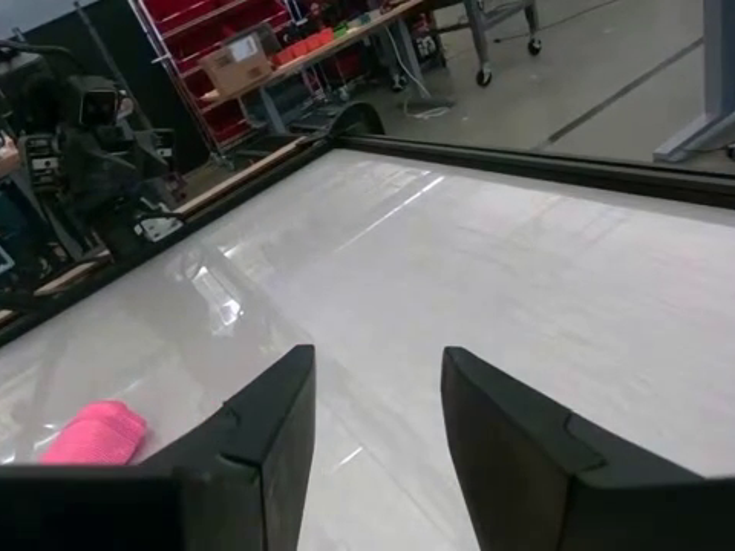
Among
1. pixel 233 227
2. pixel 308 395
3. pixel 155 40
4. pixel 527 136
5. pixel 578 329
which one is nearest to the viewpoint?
pixel 308 395

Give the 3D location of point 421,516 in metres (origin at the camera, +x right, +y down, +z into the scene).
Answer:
(0.026, 0.118, 0.243)

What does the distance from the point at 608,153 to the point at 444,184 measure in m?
1.898

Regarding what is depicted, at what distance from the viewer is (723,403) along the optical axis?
0.242m

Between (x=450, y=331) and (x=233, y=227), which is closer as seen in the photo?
(x=450, y=331)

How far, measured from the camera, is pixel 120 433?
34.4 centimetres

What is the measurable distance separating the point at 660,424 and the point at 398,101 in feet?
12.715

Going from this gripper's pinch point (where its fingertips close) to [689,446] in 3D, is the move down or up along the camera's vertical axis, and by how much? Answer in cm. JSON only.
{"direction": "down", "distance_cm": 5.8}

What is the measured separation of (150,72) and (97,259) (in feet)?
10.288

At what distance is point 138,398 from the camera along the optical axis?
0.408 m

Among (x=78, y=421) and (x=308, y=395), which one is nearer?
(x=308, y=395)

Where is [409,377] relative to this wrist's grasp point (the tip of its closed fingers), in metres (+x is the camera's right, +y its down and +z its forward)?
(0.024, 0.047, 0.214)

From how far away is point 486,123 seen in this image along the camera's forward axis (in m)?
2.913

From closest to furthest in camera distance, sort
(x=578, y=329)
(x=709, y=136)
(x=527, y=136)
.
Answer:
(x=578, y=329) < (x=709, y=136) < (x=527, y=136)

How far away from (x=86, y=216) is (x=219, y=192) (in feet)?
0.667

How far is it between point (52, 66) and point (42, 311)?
31.3 cm

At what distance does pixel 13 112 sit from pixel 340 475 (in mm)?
536

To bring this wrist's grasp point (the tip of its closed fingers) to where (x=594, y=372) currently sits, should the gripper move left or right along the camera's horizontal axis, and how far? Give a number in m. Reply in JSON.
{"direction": "right", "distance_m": 0.122}

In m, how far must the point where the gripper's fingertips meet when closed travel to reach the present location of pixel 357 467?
0.192

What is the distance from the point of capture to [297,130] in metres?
2.402

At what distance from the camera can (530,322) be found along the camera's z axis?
327mm

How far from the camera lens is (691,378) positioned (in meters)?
0.257

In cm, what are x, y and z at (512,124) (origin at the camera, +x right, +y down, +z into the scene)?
(78.7, -82.7, 275.4)

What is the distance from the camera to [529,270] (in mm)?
371

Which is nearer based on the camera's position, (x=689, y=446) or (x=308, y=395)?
(x=308, y=395)

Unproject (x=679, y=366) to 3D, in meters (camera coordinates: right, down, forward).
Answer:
(0.161, 0.047, 0.265)

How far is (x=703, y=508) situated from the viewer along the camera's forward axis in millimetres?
42
